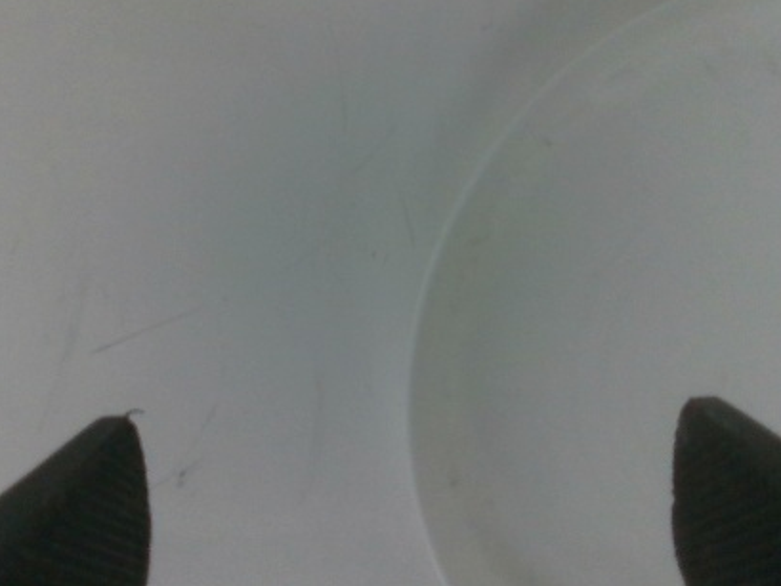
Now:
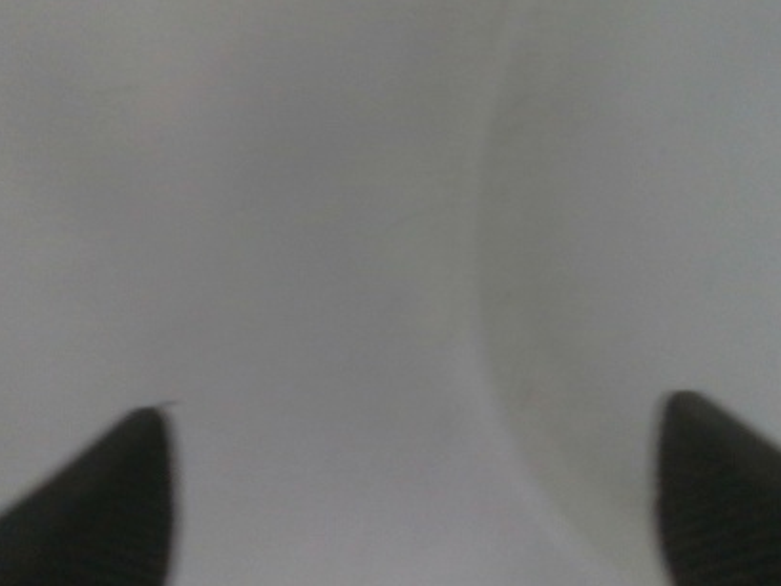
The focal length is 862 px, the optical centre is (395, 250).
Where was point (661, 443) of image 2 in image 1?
on the gripper
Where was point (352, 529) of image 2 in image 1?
out of view
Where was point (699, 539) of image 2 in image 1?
on the gripper
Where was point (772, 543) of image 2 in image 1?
on the gripper
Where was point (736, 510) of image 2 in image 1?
on the gripper
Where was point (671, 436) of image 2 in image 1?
on the gripper
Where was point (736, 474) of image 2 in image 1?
on the gripper
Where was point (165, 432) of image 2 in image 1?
on the gripper
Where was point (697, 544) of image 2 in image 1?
on the gripper
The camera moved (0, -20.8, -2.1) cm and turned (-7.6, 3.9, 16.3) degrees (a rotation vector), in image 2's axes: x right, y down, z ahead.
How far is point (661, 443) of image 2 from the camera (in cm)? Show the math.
Same point in image 1: it moves with the camera, so can't triangulate
Depth ≈ 11.5 cm
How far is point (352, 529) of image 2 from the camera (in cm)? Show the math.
Same point in image 1: out of view, so can't triangulate
Depth ≈ 18.2 cm
